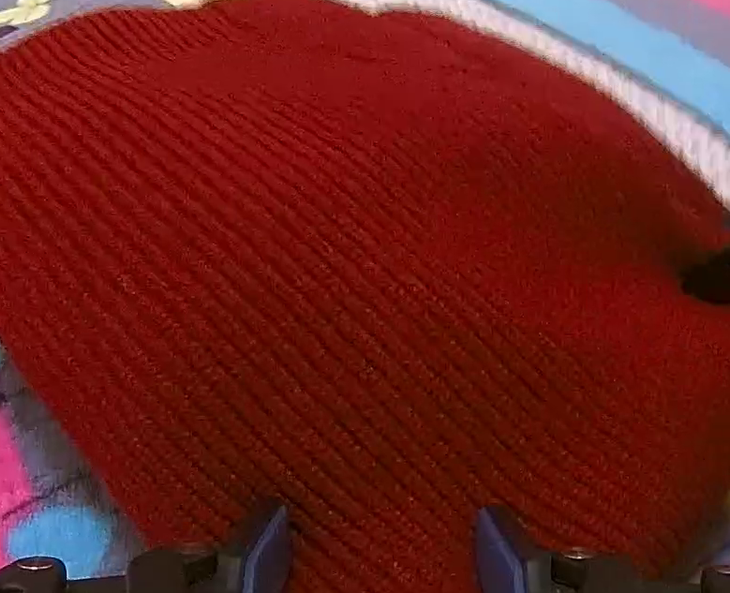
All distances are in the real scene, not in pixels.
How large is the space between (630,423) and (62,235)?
16.7 centimetres

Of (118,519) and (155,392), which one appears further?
(118,519)

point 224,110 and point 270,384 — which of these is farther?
point 224,110

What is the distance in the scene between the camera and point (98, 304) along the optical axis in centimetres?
17.7

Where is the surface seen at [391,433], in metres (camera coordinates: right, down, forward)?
(0.006, 0.032, 0.161)

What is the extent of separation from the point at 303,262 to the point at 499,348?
0.06m

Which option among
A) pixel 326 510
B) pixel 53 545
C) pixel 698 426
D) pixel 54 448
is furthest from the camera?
pixel 54 448

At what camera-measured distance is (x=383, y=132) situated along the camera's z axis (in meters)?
0.20

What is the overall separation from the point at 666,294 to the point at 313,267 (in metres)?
0.12

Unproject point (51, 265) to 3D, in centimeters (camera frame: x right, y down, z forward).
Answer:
(-8.9, -1.0, 18.5)

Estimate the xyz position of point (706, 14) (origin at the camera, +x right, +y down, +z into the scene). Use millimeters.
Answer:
(311, -267, 555)

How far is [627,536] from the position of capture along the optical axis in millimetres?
157

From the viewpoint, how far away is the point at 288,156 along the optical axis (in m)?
0.19

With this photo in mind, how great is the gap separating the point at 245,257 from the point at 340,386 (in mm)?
42

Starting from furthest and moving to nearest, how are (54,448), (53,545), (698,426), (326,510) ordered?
(54,448) > (53,545) > (698,426) > (326,510)

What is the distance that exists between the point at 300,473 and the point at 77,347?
0.233 ft

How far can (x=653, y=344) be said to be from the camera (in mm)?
193

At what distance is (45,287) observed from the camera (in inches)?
7.27

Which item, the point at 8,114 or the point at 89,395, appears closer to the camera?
the point at 89,395

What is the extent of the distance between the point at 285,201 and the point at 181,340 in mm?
47

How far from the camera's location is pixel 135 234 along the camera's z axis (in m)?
0.18

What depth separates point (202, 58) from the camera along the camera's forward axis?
9.25 inches

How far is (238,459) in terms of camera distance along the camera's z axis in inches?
6.24
